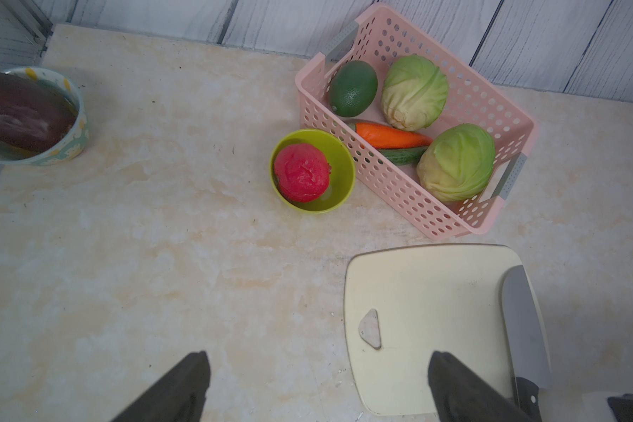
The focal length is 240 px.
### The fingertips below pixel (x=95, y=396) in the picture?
No.

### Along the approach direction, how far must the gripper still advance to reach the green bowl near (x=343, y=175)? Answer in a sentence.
Ignoring sideways offset, the green bowl near (x=343, y=175) is ahead of the fingertips along the approach axis by 0.252 metres.

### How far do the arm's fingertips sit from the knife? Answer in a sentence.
Measured at the fingertips, my distance to the knife is 0.391 metres.

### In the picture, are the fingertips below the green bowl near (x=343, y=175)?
Yes.

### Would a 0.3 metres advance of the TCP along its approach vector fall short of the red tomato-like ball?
No

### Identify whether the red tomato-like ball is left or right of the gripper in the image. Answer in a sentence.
For alignment with the red tomato-like ball, the direction of travel is left.

